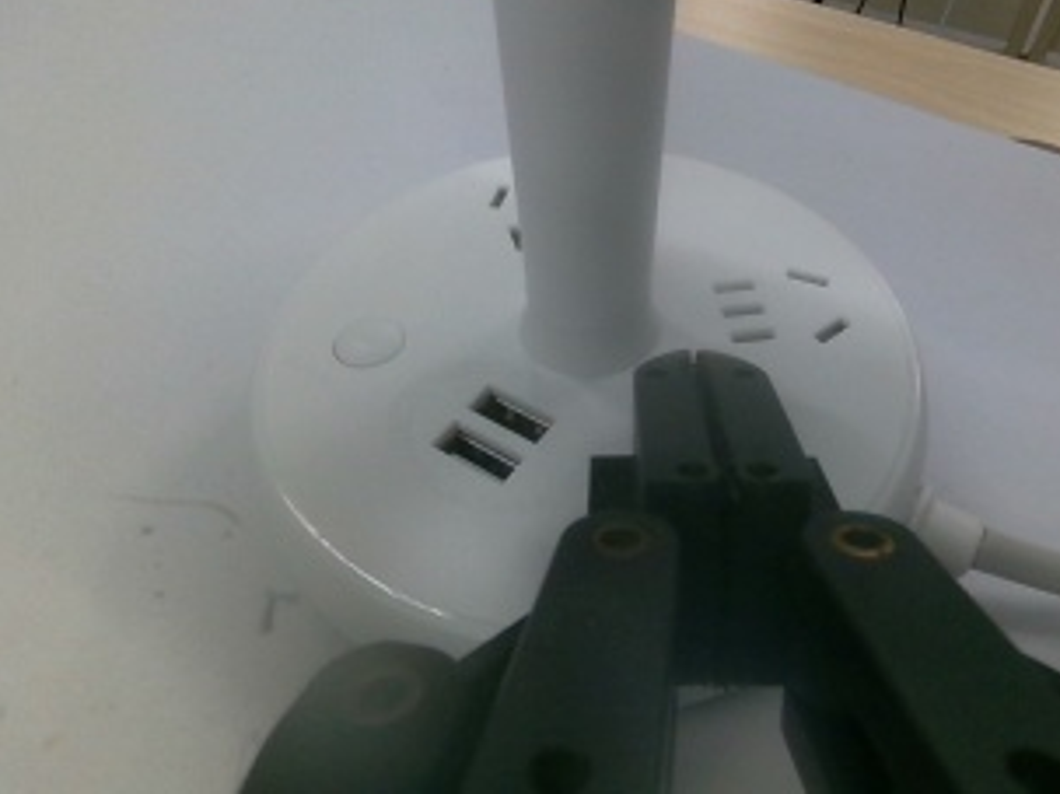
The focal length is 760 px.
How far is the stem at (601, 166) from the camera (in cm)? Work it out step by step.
Physical size ≈ 2.0 cm
Endpoints: (512, 166), (659, 166)
Size in the image = 659 − 512 = 147 px
Depth = focal length × physical size ÷ size in the image = 760 × 2.0 ÷ 147 = 10.3 cm
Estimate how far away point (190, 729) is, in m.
0.116
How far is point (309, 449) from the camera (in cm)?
11.4
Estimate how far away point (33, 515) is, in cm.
13.9
